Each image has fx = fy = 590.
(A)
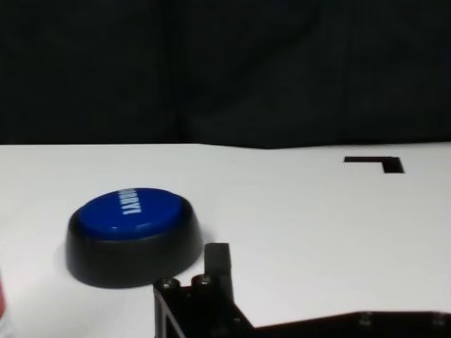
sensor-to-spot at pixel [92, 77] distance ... 59.1 centimetres
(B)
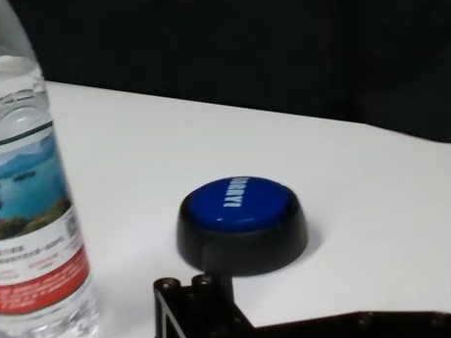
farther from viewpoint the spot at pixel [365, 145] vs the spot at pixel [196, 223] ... the spot at pixel [365, 145]
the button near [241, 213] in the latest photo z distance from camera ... 36.4 centimetres
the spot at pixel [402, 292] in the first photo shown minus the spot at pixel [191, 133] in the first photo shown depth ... -28.0 centimetres
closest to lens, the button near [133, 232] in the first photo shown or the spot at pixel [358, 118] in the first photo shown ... the button near [133, 232] in the first photo shown
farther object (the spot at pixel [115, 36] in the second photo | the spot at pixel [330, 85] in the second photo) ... the spot at pixel [115, 36] in the second photo
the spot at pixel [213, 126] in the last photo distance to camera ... 61.1 centimetres
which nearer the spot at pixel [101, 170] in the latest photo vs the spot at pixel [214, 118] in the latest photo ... the spot at pixel [101, 170] in the latest photo
